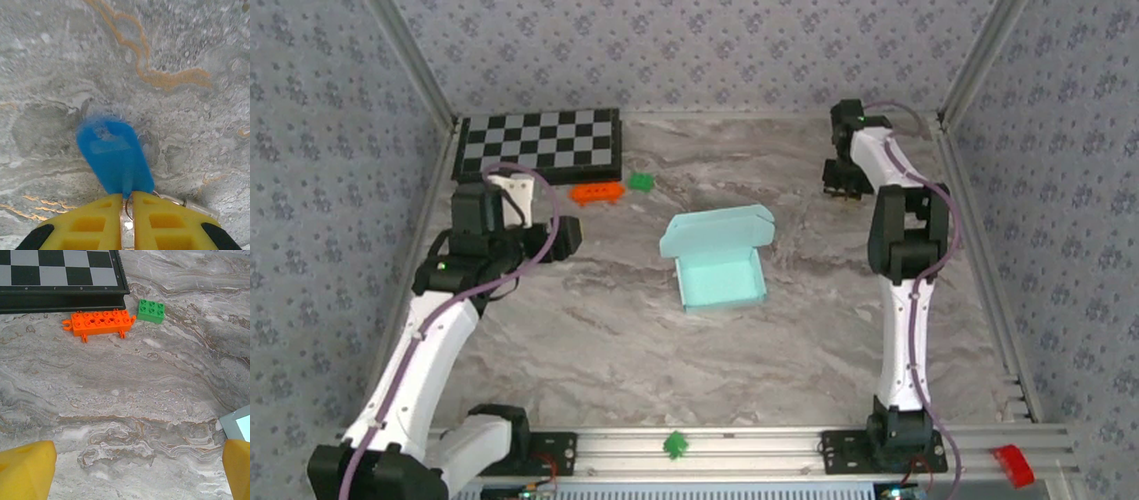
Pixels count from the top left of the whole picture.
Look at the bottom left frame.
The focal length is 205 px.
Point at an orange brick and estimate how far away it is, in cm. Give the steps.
Location: (100, 323)
Edges: (63, 328), (134, 323)
Size in the image = √((134 − 63)² + (328 − 323)²) = 71 px
True size ≈ 11.8 cm
Depth = focal length × true size ÷ size in the image = 205 × 11.8 ÷ 71 = 34.1 cm
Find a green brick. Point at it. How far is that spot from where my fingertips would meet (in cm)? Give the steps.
Where the fingertips would meet: at (138, 452), depth ≈ 9.3 cm
Green brick: at (151, 310), depth ≈ 36.9 cm
Forward = object depth − fingertip depth = 36.9 − 9.3 = 27.6 cm
Right of the fingertips ≈ 2.7 cm
Down from the fingertips ≈ -15.3 cm
Total distance = √(forward² + right² + down²) = √(27.6² + 2.7² + (-15.3)²) = 31.7 cm
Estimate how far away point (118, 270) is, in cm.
35.7
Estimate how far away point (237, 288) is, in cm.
48.0
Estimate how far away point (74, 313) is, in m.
0.329
